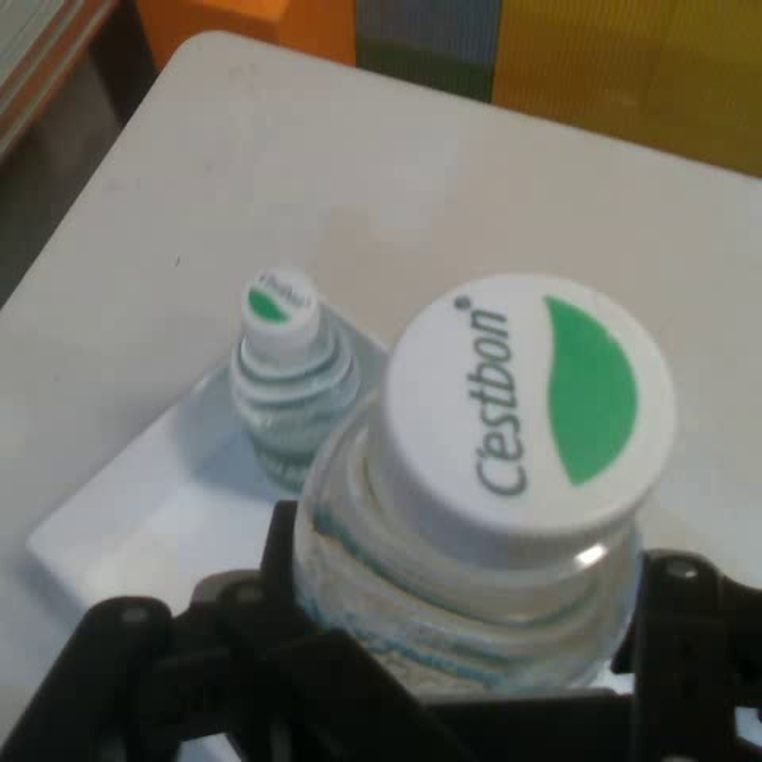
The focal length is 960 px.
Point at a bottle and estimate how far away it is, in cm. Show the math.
Position in the image: (294, 373)
Opposite edges: (234, 402), (350, 349)
Size in pixels = √((350 − 234)² + (402 − 349)²) = 128 px
Actual size ≈ 5.9 cm
Distance = focal length × actual size ÷ size in pixels = 960 × 5.9 ÷ 128 = 44.2 cm
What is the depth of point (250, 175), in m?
0.648
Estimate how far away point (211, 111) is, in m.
0.677
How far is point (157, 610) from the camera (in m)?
0.132
